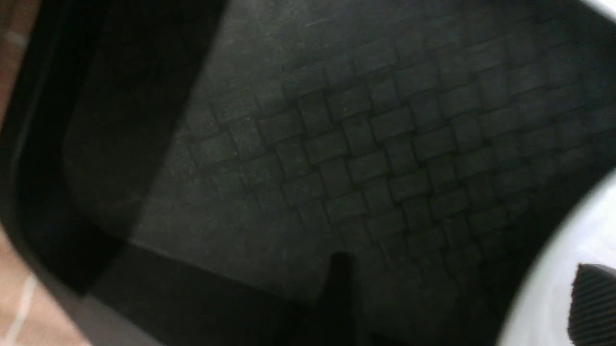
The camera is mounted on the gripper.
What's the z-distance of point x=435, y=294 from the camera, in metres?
That's 0.147 m.
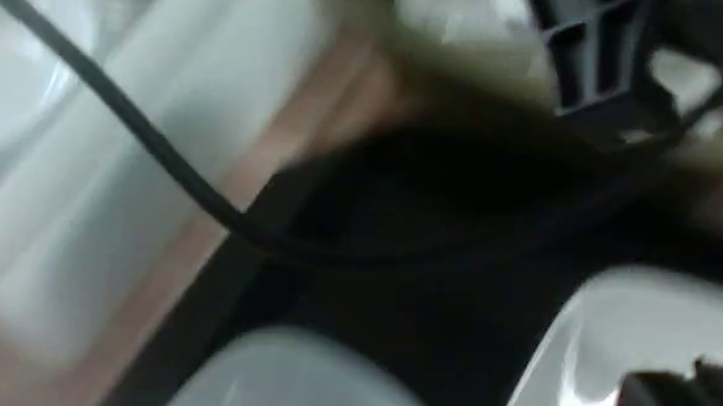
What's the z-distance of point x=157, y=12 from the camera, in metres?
That's 0.456 m.
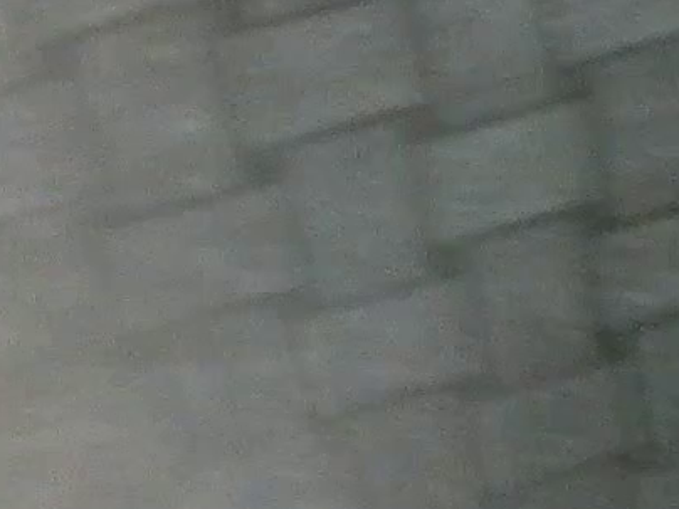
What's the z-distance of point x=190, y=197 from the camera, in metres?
That's 0.099 m.
